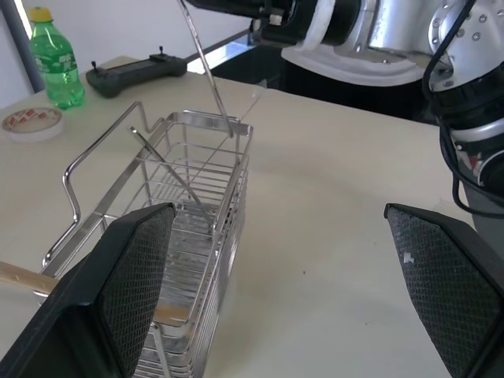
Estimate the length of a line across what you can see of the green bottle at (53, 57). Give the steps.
Real size ~ 6.2 cm
Opposite edges: (37, 64), (73, 51)
Size in the image = sqrt((73 - 37)**2 + (64 - 51)**2) = 38 px
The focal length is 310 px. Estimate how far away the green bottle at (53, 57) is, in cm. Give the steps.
Distance from the camera = focal length * real size / size in the image = 310 * 6.2 / 38 = 50.6 cm
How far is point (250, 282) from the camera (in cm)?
32.3
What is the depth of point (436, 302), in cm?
7.5
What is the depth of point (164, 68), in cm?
69.3
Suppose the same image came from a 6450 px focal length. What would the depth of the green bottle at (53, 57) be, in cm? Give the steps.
Distance from the camera = focal length * real size / size in the image = 6450 * 6.2 / 38 = 1052.4 cm
